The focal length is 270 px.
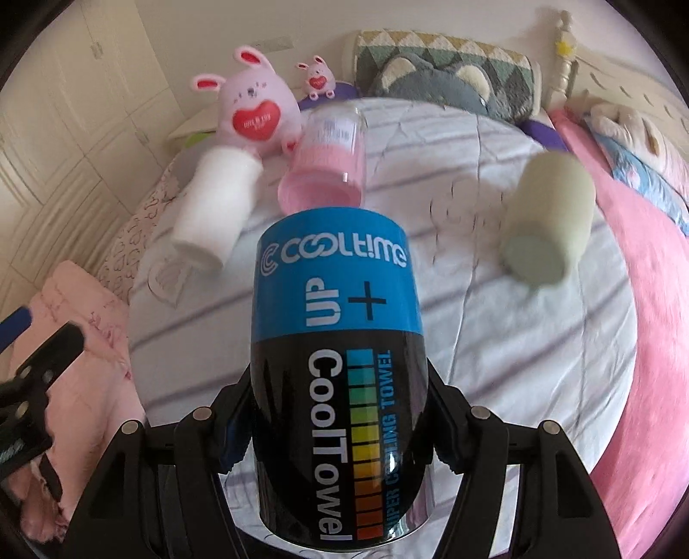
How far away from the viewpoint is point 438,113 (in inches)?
12.19

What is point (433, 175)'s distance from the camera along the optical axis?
23.6 centimetres

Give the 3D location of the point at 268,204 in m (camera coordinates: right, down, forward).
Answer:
(-0.068, -0.088, 0.241)

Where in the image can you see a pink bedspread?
[645, 301]

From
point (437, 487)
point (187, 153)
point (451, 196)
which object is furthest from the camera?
point (187, 153)

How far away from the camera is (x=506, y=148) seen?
253mm

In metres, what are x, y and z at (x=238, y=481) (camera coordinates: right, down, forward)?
(-0.065, 0.121, 0.131)

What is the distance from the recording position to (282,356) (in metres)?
0.071

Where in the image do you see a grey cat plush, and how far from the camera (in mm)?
(434,82), 584 mm

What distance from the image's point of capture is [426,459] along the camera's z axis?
7.1 centimetres

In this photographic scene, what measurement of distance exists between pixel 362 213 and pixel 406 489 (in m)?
0.089

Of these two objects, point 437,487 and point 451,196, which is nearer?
point 437,487

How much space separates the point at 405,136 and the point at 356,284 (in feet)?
0.955

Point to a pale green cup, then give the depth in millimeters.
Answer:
(546, 215), 127 millimeters

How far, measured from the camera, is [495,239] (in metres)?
0.191

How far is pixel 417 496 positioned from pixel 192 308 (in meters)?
0.205

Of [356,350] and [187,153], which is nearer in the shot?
[356,350]

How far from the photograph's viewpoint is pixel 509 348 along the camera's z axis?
147 mm

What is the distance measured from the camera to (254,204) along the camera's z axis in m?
0.220

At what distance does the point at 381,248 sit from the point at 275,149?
0.907 ft
